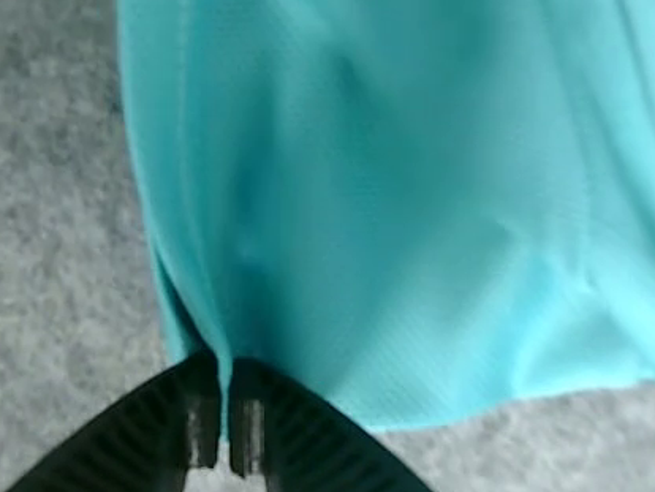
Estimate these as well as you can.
the teal shirt near (429, 140) depth = 4.5 inches
the spot at (141, 76) z distance from camera = 4.3 inches
the spot at (168, 57) z distance from camera = 4.2 inches
camera range to the spot at (89, 249) = 4.7 inches
the spot at (246, 462) depth (from camera) = 4.5 inches
the spot at (181, 340) distance from lens = 4.7 inches
distance from camera to the spot at (79, 359) = 4.9 inches
line length the teal shirt near (429, 140) to the spot at (168, 57) = 1.7 inches
